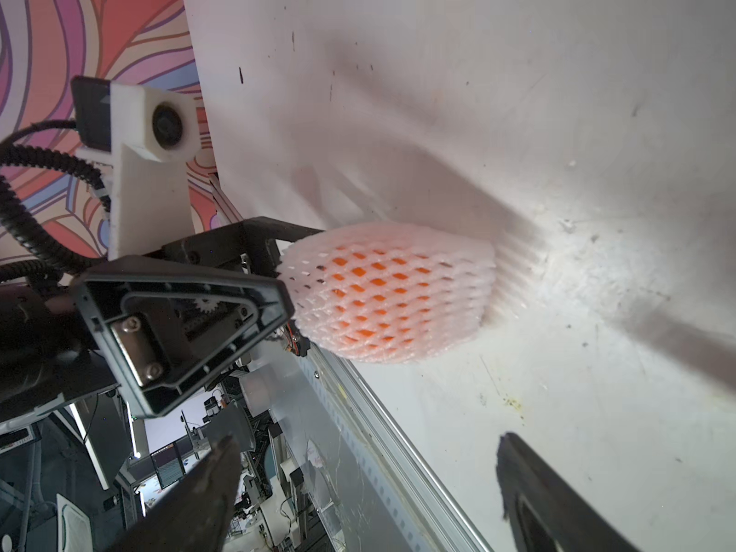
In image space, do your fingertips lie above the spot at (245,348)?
No.
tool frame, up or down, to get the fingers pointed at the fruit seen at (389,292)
Up.
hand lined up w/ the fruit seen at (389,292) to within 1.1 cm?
No.
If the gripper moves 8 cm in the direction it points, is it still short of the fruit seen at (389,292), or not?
No.
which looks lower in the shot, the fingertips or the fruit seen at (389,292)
The fingertips.
